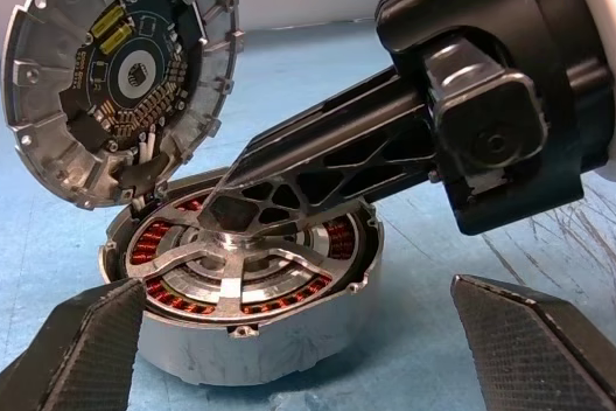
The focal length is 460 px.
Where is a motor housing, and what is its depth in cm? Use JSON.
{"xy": [263, 333], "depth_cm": 13.6}
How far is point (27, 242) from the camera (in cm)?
23.8
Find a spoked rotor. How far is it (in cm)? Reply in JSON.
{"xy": [240, 256], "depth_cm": 15.5}
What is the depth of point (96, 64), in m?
0.135
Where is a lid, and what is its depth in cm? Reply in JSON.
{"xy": [117, 81], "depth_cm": 14.6}
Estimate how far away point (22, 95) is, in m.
0.119
